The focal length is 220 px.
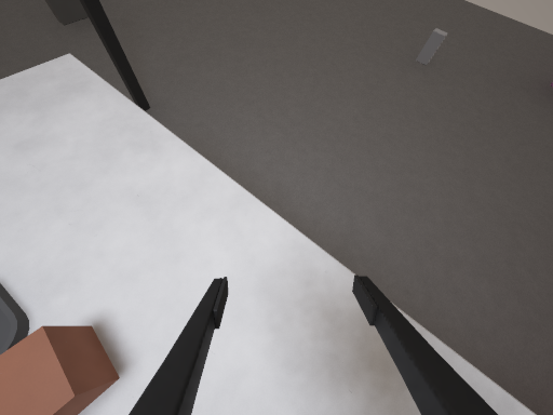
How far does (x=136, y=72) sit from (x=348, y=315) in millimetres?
2087

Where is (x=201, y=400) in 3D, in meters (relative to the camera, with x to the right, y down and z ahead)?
(-0.062, 0.158, 0.184)

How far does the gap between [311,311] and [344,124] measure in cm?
157.7

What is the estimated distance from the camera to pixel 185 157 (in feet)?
0.968

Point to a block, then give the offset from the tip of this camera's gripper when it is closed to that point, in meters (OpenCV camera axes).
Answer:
(54,372), offset (-0.149, 0.068, 0.032)

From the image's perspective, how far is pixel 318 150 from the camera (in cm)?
144.0

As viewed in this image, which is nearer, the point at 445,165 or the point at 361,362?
the point at 361,362

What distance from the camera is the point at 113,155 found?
287 mm

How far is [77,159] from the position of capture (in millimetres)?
279

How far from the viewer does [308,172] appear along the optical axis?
53.26 inches

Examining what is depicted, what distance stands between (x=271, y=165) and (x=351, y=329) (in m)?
1.196

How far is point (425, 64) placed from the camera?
202.7 centimetres

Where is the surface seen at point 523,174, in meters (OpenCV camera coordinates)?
(1.659, -0.221, 1.505)

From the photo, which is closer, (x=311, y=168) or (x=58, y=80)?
(x=58, y=80)

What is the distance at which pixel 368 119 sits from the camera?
1623 millimetres

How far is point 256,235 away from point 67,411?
18.9 centimetres

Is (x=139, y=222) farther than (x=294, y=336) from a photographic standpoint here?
Yes

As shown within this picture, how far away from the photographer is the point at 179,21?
2.007 m
